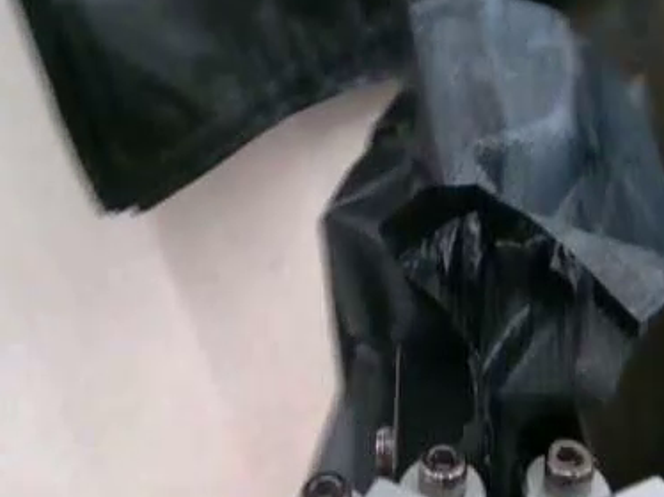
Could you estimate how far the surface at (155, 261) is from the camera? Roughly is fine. Around 0.41 m
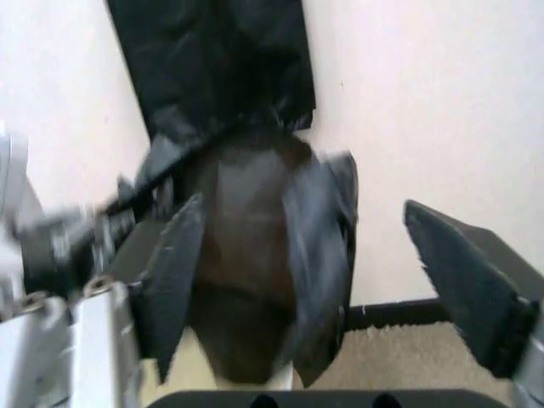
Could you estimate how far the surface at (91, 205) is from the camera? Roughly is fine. Around 0.67 m
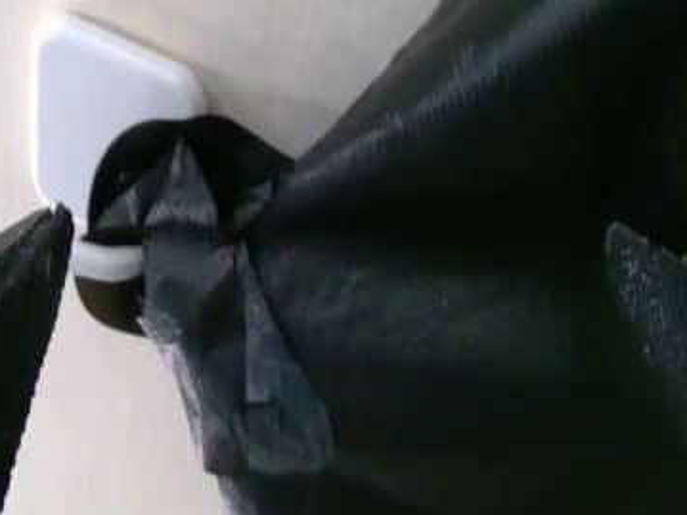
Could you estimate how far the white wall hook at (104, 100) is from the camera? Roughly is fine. Around 0.16 m
